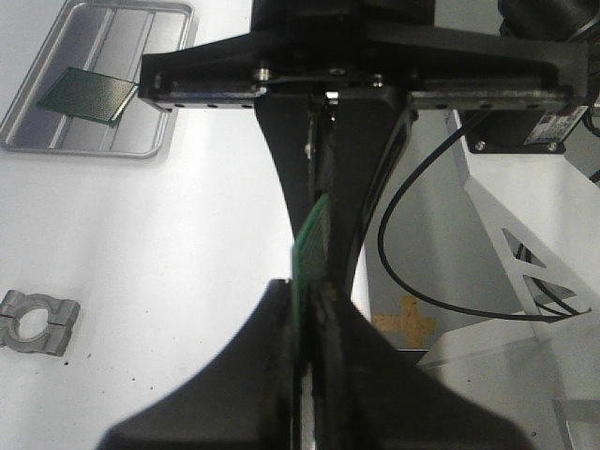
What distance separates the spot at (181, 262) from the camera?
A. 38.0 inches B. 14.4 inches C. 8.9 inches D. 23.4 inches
B
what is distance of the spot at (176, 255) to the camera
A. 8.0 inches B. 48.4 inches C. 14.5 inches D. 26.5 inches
C
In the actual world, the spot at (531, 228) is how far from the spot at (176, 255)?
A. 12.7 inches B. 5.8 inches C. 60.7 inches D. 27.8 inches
A
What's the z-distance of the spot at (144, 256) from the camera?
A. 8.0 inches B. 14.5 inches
B
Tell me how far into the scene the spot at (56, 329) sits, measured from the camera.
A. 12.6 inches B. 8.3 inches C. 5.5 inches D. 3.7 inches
A
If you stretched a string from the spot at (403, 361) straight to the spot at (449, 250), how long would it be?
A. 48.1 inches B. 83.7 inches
A
